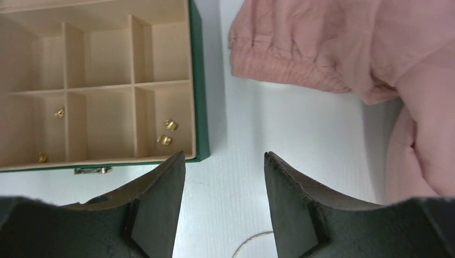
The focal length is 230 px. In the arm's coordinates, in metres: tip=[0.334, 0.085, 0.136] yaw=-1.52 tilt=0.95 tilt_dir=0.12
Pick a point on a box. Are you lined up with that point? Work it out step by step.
Box: pixel (101, 58)
Going straight down, the gripper lands at: (234, 150)
Offset right in the image ≈ -0.168 m
Offset up in the image ≈ 0.115 m
Image right, in the arm's axes = (cos(yaw), sin(yaw)) = (cos(-1.52), sin(-1.52)) = (0.051, -0.999)
Image up, in the arm's axes = (-sin(yaw), cos(yaw)) = (0.999, 0.051)
Move = offset right * image right + offset up * image up = -0.168 * (0.051, -0.999) + 0.115 * (0.999, 0.051) = (0.106, 0.174) m
Target = tip + move = (0.334, 0.085) + (0.106, 0.174) = (0.440, 0.259) m
Distance to move = sqrt(0.106^2 + 0.174^2) = 0.204 m
Lined up (within 0.02 m)? 0.204 >= 0.02, so no
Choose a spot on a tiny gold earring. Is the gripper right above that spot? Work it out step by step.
Tiny gold earring: pixel (164, 140)
Going straight down, the gripper lands at: (234, 150)
Offset right in the image ≈ -0.083 m
Offset up in the image ≈ 0.013 m
Image right, in the arm's axes = (cos(yaw), sin(yaw)) = (cos(-1.52), sin(-1.52)) = (0.051, -0.999)
Image up, in the arm's axes = (-sin(yaw), cos(yaw)) = (0.999, 0.051)
Move = offset right * image right + offset up * image up = -0.083 * (0.051, -0.999) + 0.013 * (0.999, 0.051) = (0.009, 0.084) m
Target = tip + move = (0.334, 0.085) + (0.009, 0.084) = (0.343, 0.169) m
Distance to move = sqrt(0.009^2 + 0.084^2) = 0.084 m
Lined up (within 0.02 m)? 0.084 >= 0.02, so no
